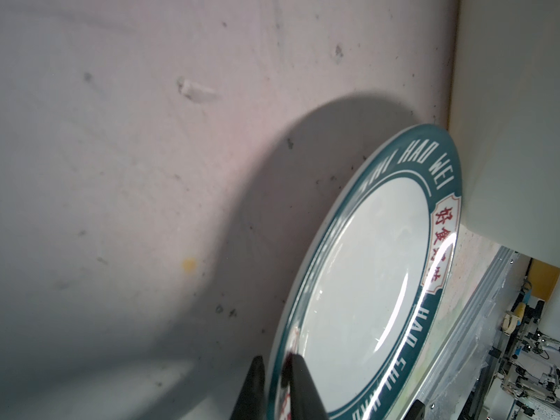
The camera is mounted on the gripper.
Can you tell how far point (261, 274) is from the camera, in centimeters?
Approx. 8.8 centimeters.
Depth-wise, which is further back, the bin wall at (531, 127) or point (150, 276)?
The bin wall at (531, 127).
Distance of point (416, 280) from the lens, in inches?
Approx. 6.6 inches.
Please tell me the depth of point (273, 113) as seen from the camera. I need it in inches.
Approx. 3.0 inches.
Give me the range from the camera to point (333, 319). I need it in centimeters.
Approx. 11.3 centimeters.
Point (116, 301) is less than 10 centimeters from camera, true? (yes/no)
Yes.
